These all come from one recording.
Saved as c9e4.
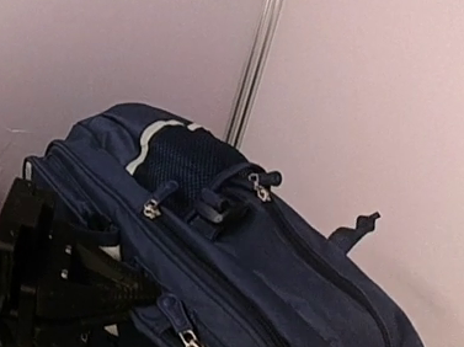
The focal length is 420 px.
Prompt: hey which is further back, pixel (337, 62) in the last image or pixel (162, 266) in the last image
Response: pixel (337, 62) in the last image

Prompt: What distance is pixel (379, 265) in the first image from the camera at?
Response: 677 mm

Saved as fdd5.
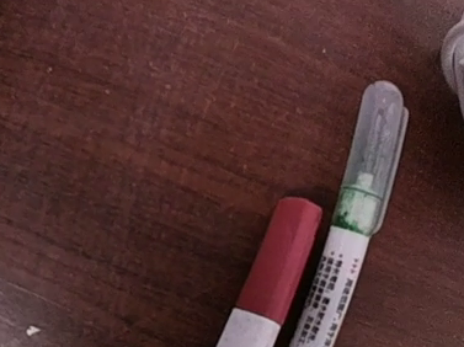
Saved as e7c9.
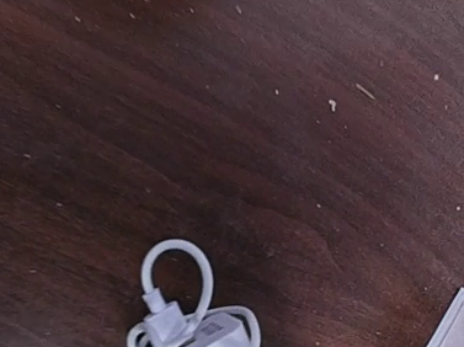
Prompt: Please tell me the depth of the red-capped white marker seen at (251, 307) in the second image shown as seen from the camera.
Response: 92 mm

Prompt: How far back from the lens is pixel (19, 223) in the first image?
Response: 194 mm

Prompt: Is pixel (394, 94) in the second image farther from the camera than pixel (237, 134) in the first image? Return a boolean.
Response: false

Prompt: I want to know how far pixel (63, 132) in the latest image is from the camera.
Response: 178 mm

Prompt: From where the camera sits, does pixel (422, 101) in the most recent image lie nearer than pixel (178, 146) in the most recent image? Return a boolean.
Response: false

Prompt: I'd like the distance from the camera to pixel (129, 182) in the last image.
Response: 184 mm

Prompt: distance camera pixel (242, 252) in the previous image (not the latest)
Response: 106 mm

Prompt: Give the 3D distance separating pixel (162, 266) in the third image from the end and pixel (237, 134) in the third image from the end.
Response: 733 mm

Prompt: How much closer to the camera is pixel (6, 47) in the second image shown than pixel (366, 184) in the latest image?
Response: 123 mm

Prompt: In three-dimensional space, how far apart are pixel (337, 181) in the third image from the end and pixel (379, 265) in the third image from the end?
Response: 171 mm

